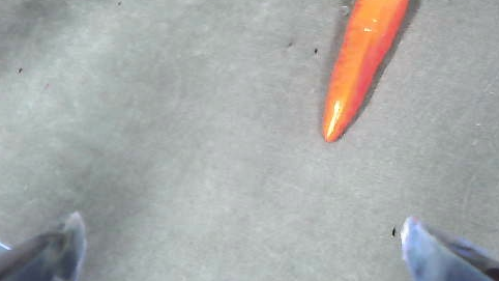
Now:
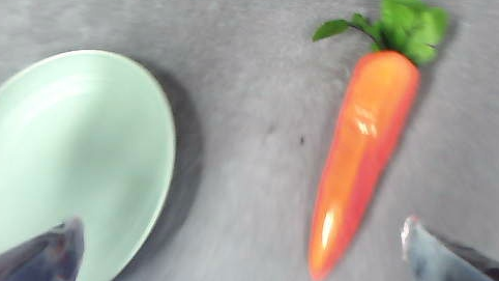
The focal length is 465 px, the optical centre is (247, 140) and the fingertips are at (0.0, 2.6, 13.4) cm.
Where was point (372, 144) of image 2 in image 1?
[373, 41]
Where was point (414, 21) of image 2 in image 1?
out of view
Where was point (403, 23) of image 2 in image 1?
out of view
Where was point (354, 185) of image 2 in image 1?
[359, 71]
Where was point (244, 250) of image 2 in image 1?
[270, 130]
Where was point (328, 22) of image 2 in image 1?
out of view
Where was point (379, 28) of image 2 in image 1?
out of view
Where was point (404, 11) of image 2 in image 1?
out of view
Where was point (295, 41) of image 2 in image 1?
out of view
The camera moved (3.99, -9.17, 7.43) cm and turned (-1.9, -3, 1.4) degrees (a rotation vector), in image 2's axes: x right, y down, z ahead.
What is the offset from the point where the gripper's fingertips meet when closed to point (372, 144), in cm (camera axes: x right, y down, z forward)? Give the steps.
Same point in image 1: (373, 41)
Lens distortion: small
Without the rotation = (373, 41) rotated by (1.9, 3, -1.4) degrees = (398, 20)
Parallax in y = 20 − 144 = -124 px
Pixels from centre = 20 − 140 = -120 px
Depth = (focal length × move down − pixels from centre × move ahead) ÷ parallax = (465 × (-9.17) − (-120) × 7.43) ÷ (-124) = (-4264.05 − (-891.6)) ÷ (-124) = -3372.45 ÷ (-124) = 27.2 cm
Right of the camera = (x − centre x) × depth ÷ focal length = (372 − 247) × 27.2 ÷ 465 = 7.3 cm
Down from the camera = (y − centre y) × depth ÷ focal length = (144 − 140) × 27.2 ÷ 465 = 0.2 cm
Offset = (right, down, depth) − fingertips = (7.3, 0.2, 27.2) − (0.0, 2.6, 13.4) = (7.3, -2.4, 13.8) cm
Would the fingertips close on that exact spot? no
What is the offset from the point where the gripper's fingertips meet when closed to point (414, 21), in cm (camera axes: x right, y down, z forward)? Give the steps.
Same point in image 1: out of view, so can't triangulate
Depth ≈ 28.8 cm
Right of the camera = (x − centre x) × depth ÷ focal length = (414 − 247) × 28.8 ÷ 465 = 10.3 cm
Down from the camera = (y − centre y) × depth ÷ focal length = (21 − 140) × 28.8 ÷ 465 = -7.4 cm
Offset = (right, down, depth) − fingertips = (10.3, -7.4, 28.8) − (0.0, 2.6, 13.4) = (10.3, -10.0, 15.4) cm
Would the fingertips close on that exact spot? no
